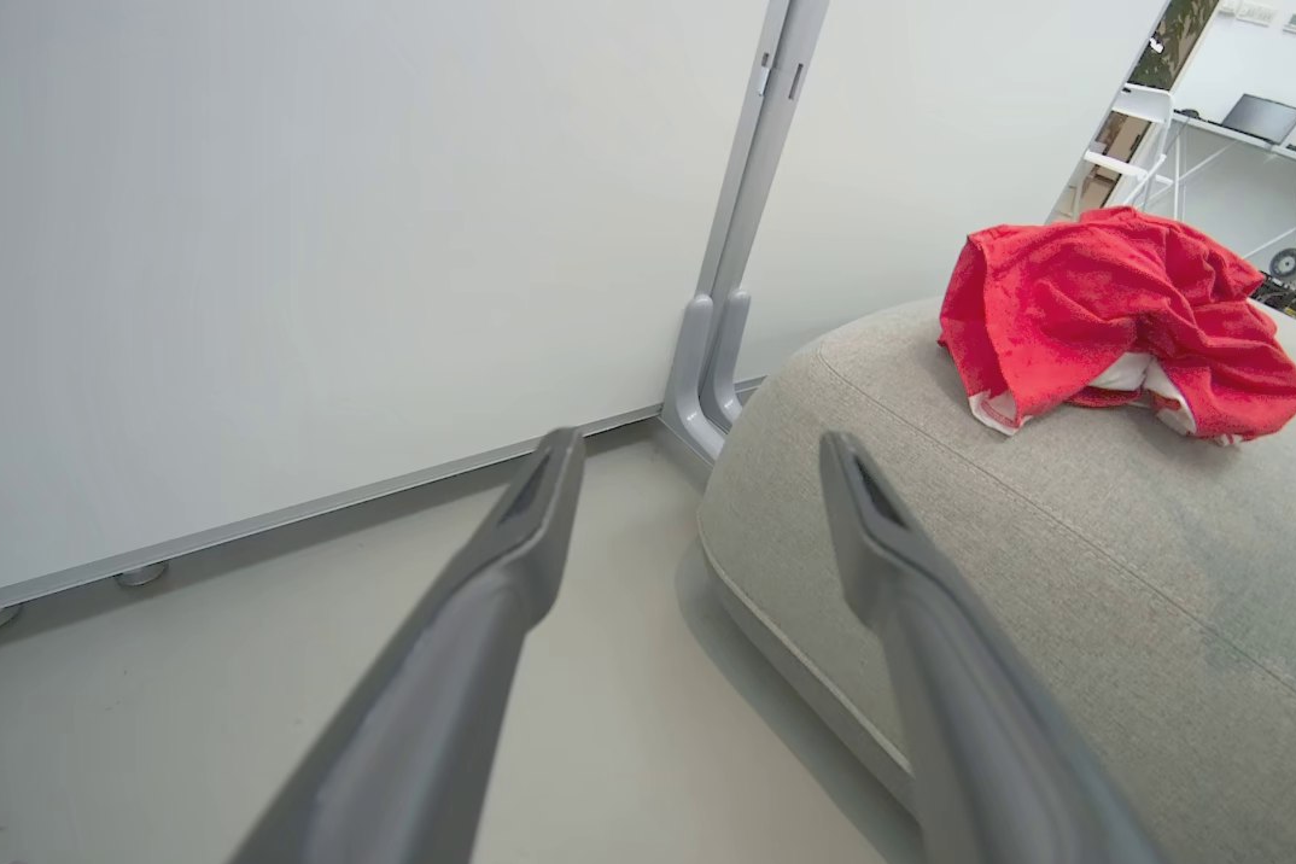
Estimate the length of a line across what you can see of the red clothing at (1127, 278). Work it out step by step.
Real size ≈ 13.7 cm
Opposite edges: (1122, 406), (1131, 208)
Size in the image = sqrt((1131 - 1122)^2 + (406 - 208)^2) = 198 px
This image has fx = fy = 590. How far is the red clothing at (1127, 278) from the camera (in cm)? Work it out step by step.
Depth = focal length * real size / size in the image = 590 * 13.7 / 198 = 40.8 cm
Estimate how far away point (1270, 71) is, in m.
2.750
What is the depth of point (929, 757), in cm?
6.6
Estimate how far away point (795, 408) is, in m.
0.462
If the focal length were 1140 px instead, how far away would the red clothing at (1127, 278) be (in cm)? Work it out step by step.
Depth = focal length * real size / size in the image = 1140 * 13.7 / 198 = 78.9 cm
